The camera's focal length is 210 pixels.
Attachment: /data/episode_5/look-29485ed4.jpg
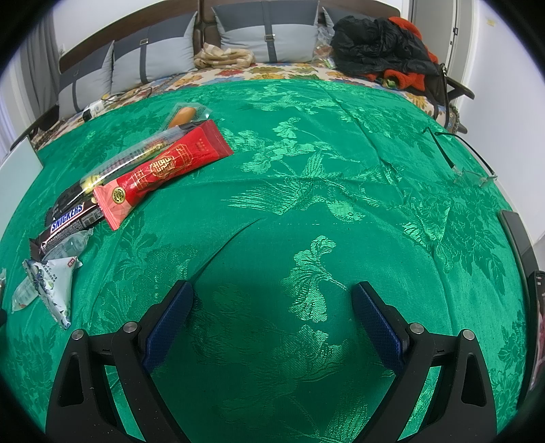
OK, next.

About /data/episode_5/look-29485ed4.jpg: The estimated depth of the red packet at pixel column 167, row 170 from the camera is 6.4 inches.
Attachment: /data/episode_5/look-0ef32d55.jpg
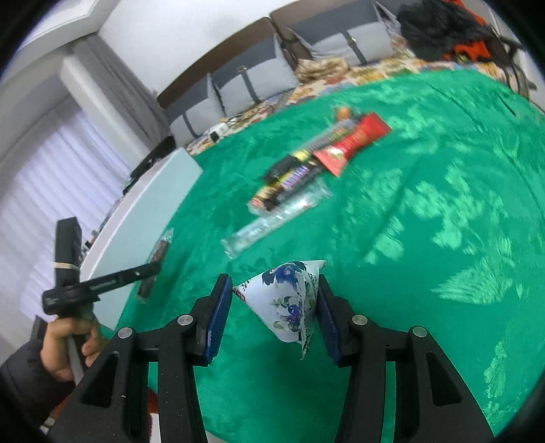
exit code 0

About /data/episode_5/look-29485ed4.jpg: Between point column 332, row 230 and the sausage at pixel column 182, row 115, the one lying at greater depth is the sausage at pixel column 182, row 115.
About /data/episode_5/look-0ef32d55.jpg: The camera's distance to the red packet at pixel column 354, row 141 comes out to 10.4 inches.
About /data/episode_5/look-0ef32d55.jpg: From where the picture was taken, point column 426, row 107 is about 10.3 inches away.
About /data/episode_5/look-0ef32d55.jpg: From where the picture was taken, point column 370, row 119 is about 10.7 inches away.
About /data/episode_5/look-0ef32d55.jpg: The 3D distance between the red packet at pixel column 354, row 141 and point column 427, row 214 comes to 5.9 inches.
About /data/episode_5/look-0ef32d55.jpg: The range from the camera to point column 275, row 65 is 42.8 inches.
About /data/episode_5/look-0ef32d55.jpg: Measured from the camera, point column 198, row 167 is 22.3 inches away.
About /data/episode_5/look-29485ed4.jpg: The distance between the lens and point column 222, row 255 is 5.3 inches.
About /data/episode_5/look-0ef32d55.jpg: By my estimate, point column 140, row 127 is 68.7 inches from the camera.
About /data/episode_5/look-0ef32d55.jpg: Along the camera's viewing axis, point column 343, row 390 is 4.7 inches out.
